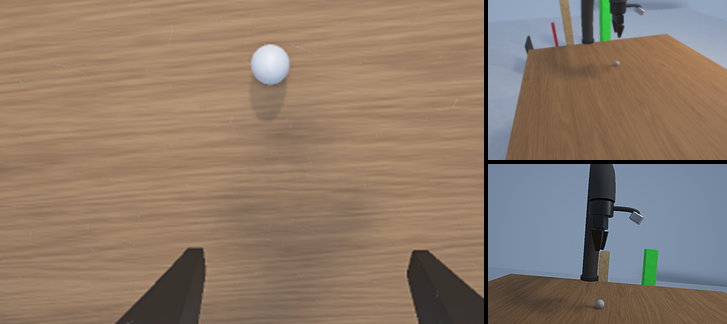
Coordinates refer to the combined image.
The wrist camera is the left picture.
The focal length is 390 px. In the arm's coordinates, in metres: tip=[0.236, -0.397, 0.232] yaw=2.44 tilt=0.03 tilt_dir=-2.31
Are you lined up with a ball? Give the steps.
Ball: at (269, 65)
Going straight down, the gripper lands at: (291, 73)
Gap right in the picture ~ -0.014 m
Gap up in the picture ~ 0.014 m
Picture right, in the arm's axes = (cos(yaw), sin(yaw)) = (cos(2.44), sin(2.44)) = (-0.764, 0.645)
Picture up, in the arm's axes = (-sin(yaw), cos(yaw)) = (-0.645, -0.764)
Move = gap right * picture right + gap up * picture up = -0.014 * (-0.764, 0.645) + 0.014 * (-0.645, -0.764) = (0.002, -0.020) m
New position = tip + move = (0.236, -0.397) + (0.002, -0.020) = (0.238, -0.417) m
Length of the move = sqrt(0.002**2 + (-0.020)**2) = 0.02010 m
Lined up (within 0.02 m)? 0.02010 >= 0.02, so no
